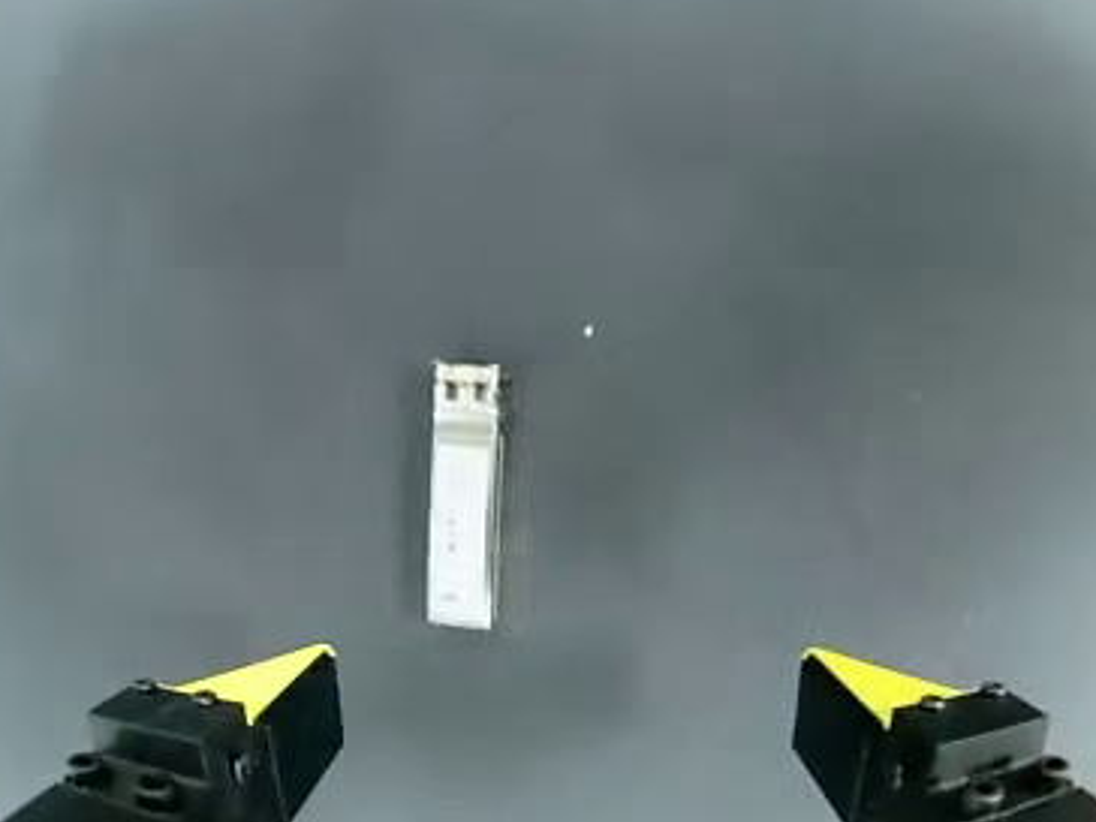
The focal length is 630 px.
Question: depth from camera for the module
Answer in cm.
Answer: 12.9

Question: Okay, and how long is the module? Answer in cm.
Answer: 5.6

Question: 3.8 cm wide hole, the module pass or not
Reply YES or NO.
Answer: YES.

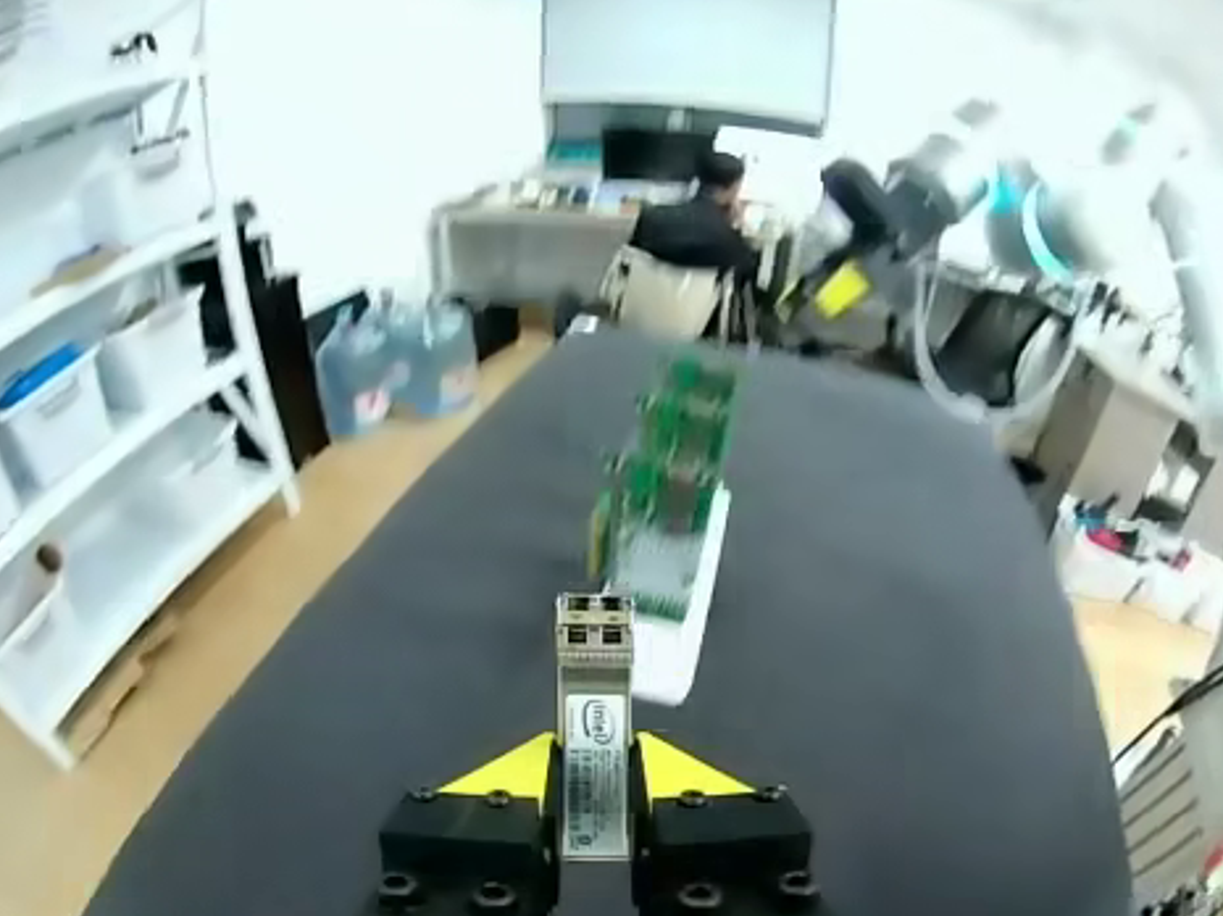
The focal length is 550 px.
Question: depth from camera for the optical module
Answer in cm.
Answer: 11.1

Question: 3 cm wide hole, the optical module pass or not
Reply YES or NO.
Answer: YES.

